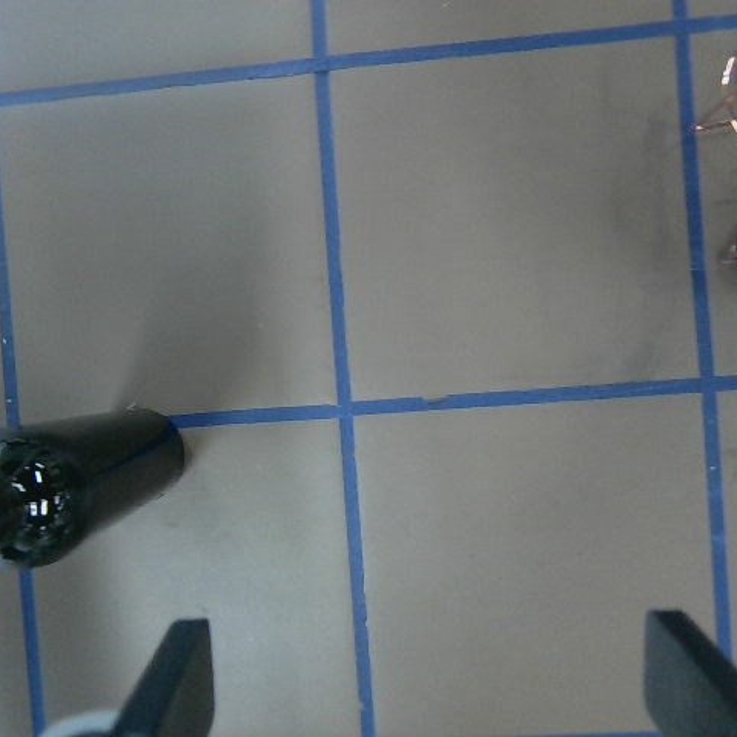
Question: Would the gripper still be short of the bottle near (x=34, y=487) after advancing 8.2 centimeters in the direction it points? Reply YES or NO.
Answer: YES

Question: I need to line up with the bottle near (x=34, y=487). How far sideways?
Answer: left 17.1 centimeters

